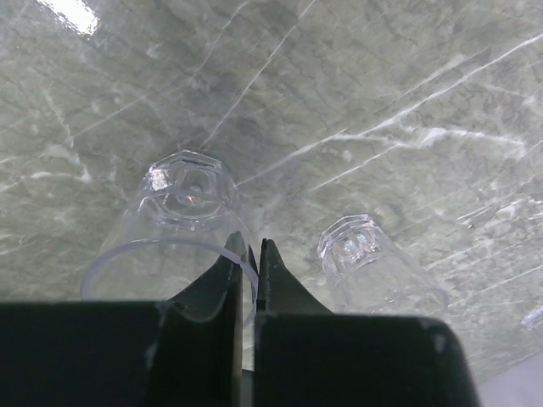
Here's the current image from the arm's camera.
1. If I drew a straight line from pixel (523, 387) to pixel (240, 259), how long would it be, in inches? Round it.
33 in
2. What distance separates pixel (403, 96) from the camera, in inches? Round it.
7 in
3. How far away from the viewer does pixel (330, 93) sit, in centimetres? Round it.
17 cm
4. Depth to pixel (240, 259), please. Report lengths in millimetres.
112 mm
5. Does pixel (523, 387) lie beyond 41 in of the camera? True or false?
false
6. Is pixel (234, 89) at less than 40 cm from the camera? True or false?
true
